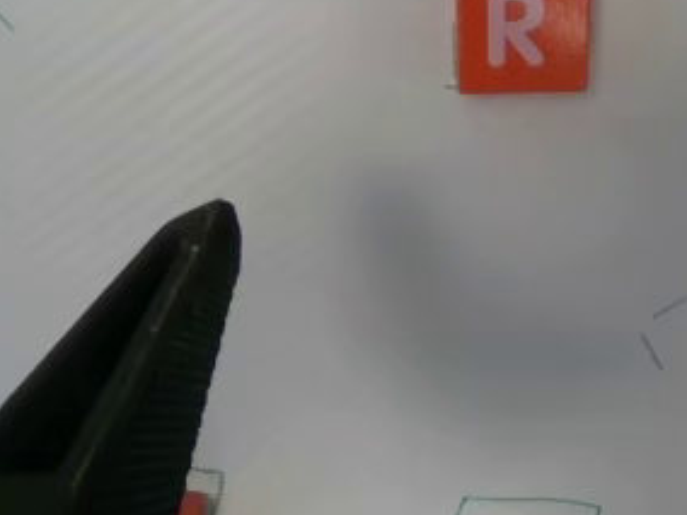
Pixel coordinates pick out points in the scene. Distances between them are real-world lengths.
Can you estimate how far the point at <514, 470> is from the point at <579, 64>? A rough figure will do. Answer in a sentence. The segment joining the point at <579, 64> and the point at <514, 470> has a length of 12 cm.
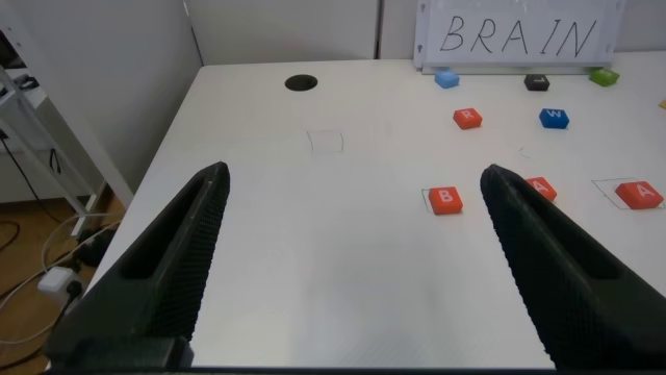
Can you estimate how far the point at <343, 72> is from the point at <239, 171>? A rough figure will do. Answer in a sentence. The segment joining the point at <239, 171> and the point at <343, 72> has a length of 30 cm.
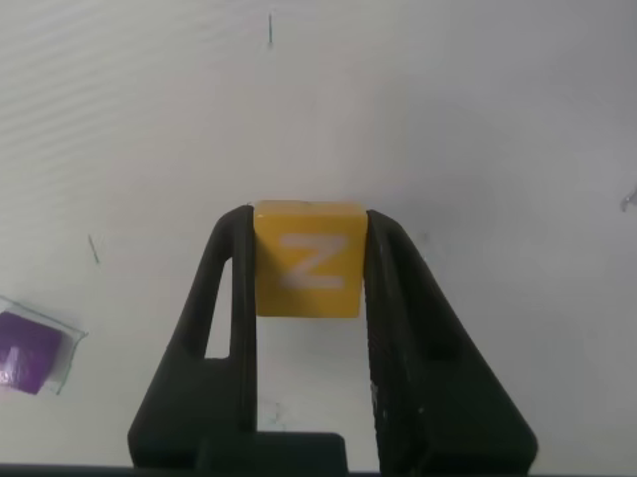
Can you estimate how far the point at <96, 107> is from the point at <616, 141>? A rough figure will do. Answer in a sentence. The segment joining the point at <616, 141> and the point at <96, 107> has a length of 22 cm.
